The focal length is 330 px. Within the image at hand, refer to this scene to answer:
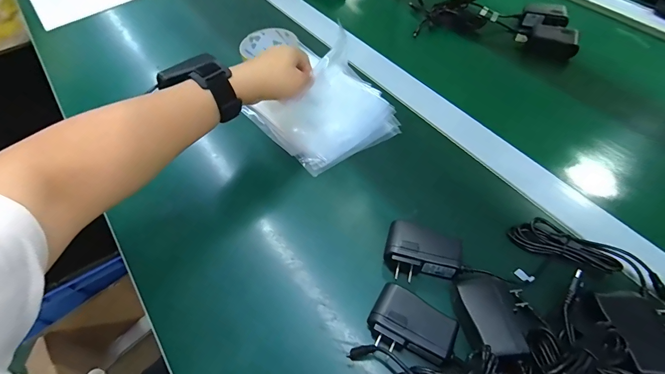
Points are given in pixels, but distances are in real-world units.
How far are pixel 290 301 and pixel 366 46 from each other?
46.5 centimetres

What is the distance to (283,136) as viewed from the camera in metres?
0.459

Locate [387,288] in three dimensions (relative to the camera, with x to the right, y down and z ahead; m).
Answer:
(0.052, 0.096, 0.315)

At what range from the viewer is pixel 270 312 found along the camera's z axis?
526mm

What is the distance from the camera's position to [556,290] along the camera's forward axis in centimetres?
31.8

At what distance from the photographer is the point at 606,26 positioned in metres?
0.641

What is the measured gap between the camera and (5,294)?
18.8cm

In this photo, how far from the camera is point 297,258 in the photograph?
0.603m

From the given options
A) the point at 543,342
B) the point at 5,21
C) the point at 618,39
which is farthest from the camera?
the point at 5,21

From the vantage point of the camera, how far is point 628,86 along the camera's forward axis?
60.5 cm

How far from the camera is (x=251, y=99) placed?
1.175 feet

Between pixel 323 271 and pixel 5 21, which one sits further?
pixel 5 21

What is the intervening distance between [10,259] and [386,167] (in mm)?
516

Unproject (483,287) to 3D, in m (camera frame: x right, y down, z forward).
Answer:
(0.139, 0.093, 0.307)

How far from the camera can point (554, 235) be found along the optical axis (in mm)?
343

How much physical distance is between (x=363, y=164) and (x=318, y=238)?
159 mm

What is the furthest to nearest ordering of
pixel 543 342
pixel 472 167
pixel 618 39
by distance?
pixel 618 39, pixel 472 167, pixel 543 342

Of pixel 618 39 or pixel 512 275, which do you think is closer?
pixel 512 275

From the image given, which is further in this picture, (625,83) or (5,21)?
(5,21)

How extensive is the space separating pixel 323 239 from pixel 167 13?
0.585 m

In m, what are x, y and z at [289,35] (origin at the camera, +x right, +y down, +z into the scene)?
(-0.063, -0.222, 0.489)

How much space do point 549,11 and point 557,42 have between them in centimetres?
7.7

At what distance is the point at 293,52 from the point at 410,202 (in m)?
0.341
